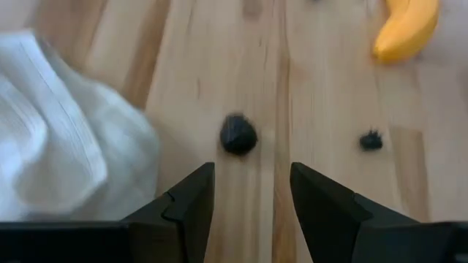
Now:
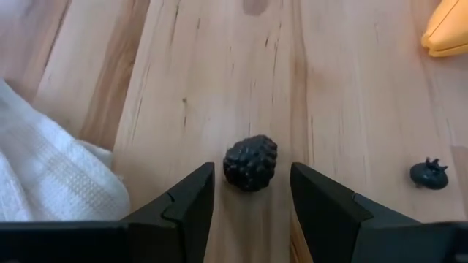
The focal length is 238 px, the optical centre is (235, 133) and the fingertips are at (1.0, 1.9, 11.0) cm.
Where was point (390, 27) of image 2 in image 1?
[351, 37]
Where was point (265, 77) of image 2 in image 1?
[258, 68]
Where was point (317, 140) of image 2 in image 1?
[295, 115]
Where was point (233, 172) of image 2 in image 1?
[229, 138]
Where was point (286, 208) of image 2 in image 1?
[270, 170]
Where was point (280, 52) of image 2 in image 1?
[270, 51]
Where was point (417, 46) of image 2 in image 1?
[370, 52]
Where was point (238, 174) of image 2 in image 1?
[232, 140]
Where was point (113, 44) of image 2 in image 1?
[142, 36]
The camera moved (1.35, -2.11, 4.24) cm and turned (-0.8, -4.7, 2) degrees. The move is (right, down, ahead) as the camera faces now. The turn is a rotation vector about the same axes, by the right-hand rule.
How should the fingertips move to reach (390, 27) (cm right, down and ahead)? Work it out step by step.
Same point in image 1: (351, 37)
Lens distortion: small
Corrected for the turn = (351, 37) rotated by (0.8, 4.7, -2) degrees = (373, 24)
Shift in x = 373 − 390 = -17 px
Pixels from centre = 373 − 235 = 138 px
Depth = (focal length × move right − pixels from centre × move ahead) / shift = (238 × 1.35 − 138 × 4.24) / (-17) = (321.3 − 585.12) / (-17) = -263.82 / (-17) = 15.5 cm
Right of the camera = (x − centre x) × depth / focal length = (390 − 235) × 15.5 / 238 = 10.1 cm
Down from the camera = (y − centre y) × depth / focal length = (27 − 133) × 15.5 / 238 = -6.9 cm
From the fingertips = (right, down, depth) − fingertips = (10.1, -6.9, 15.5) − (1.0, 1.9, 11.0) = (9.1, -8.8, 4.5) cm
Between the fingers? no
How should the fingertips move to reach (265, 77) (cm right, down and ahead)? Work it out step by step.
Same point in image 1: (258, 68)
Lens distortion: small
Corrected for the turn = (258, 68) rotated by (0.8, 4.7, -2) degrees = (276, 63)
Shift in y = 63 − 77 = -14 px
Pixels from centre = 63 − 133 = -70 px
Depth = (focal length × move down − pixels from centre × move ahead) / shift = (238 × (-2.11) − (-70) × 4.24) / (-14) = (-502.18 − (-296.8)) / (-14) = -205.38 / (-14) = 14.7 cm
Right of the camera = (x − centre x) × depth / focal length = (265 − 235) × 14.7 / 238 = 1.9 cm
Down from the camera = (y − centre y) × depth / focal length = (77 − 133) × 14.7 / 238 = -3.5 cm
From the fingertips = (right, down, depth) − fingertips = (1.9, -3.5, 14.7) − (1.0, 1.9, 11.0) = (0.9, -5.4, 3.7) cm
Between the fingers? no
